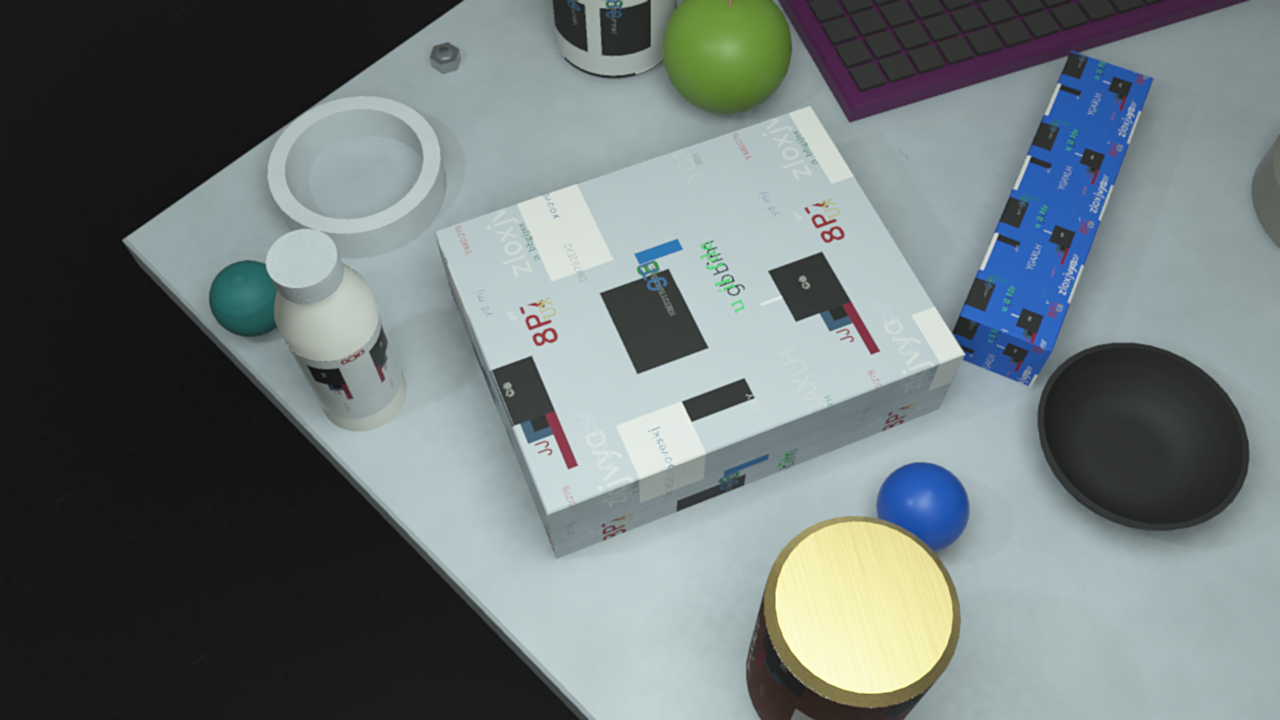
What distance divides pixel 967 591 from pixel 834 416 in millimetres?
104

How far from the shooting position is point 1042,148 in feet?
2.108

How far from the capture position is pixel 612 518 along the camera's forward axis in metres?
0.559

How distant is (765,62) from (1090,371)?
0.237 metres

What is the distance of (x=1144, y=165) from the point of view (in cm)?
68.5

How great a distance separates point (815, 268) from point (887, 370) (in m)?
0.063

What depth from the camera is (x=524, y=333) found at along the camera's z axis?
0.567 m

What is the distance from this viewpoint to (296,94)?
1766 mm

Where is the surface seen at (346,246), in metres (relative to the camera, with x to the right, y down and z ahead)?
(-0.158, -0.061, 0.649)

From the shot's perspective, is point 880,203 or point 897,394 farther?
point 880,203

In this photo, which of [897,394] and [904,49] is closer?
[897,394]

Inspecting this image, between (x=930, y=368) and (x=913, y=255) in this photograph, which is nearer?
(x=930, y=368)

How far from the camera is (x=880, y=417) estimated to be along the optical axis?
588 mm

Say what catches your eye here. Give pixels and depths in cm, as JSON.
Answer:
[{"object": "ball", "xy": [925, 503], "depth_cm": 54.3}, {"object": "can", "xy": [851, 624], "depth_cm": 44.8}]

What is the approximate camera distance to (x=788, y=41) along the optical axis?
66.9 cm

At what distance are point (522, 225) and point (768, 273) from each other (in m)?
0.124

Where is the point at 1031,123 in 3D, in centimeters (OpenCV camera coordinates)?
(22.8, -13.8, 70.1)

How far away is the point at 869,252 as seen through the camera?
0.588 m
